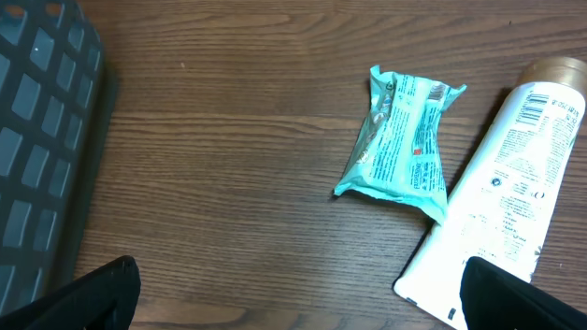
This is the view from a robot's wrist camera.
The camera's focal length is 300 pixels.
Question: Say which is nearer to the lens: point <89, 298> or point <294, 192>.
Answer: point <89, 298>

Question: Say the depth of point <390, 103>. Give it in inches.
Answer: 9.4in

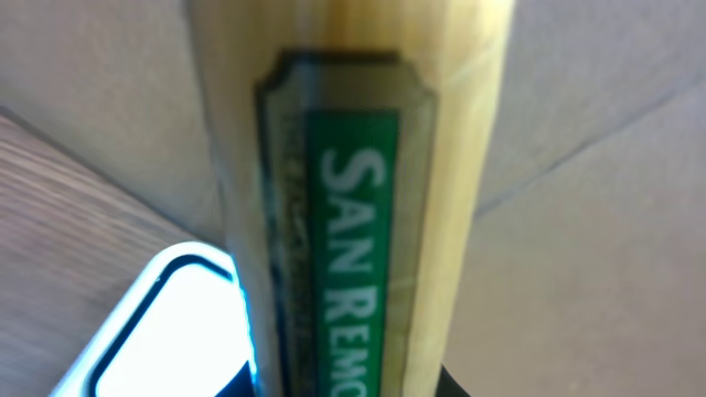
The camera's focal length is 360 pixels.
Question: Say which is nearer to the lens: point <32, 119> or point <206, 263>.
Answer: point <206, 263>

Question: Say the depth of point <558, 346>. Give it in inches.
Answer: 10.8in

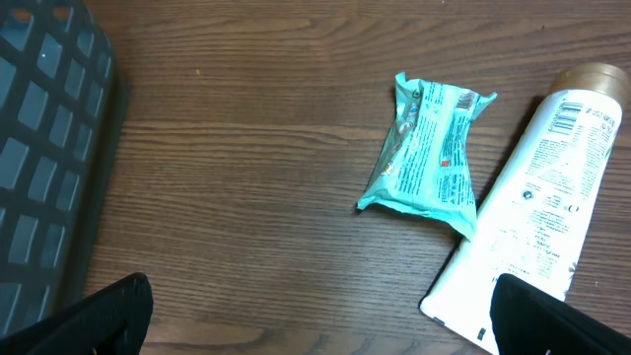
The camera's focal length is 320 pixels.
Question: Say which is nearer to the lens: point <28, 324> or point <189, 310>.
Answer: point <28, 324>

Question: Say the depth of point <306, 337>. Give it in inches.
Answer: 8.5in

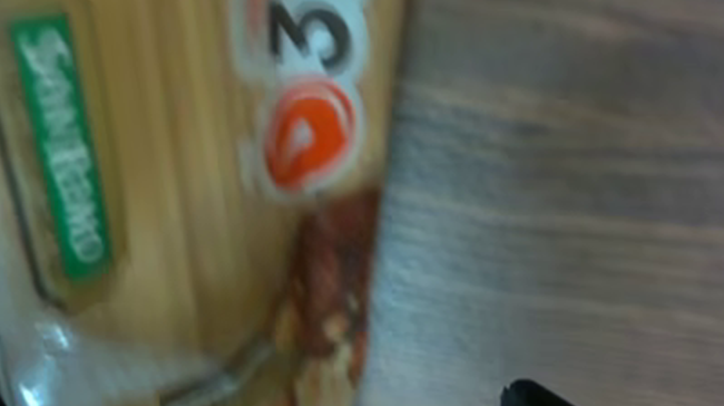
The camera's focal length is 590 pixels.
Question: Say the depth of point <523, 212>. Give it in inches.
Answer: 4.9in

